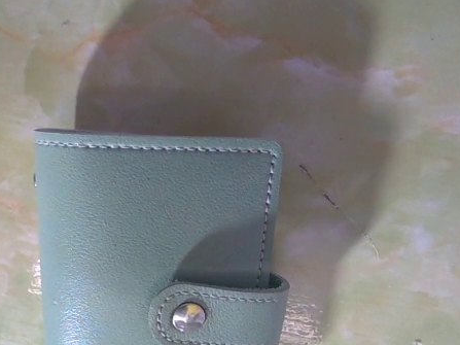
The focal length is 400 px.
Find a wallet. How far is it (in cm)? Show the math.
Pixel: (157, 223)
Edge pixels: (42, 289), (282, 278)
Size in pixels = √((282 - 42)² + (289 - 278)²) = 240 px
Physical size ≈ 7.5 cm
Distance from the camera = focal length · physical size / size in pixels = 400 · 7.5 / 240 = 12.5 cm
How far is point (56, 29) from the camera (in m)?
0.13
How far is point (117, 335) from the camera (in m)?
0.12
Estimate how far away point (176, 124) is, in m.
0.13
